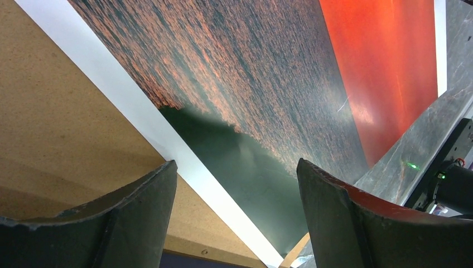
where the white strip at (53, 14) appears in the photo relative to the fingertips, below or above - above
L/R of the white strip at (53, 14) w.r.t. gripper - left
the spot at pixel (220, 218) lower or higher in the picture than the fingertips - lower
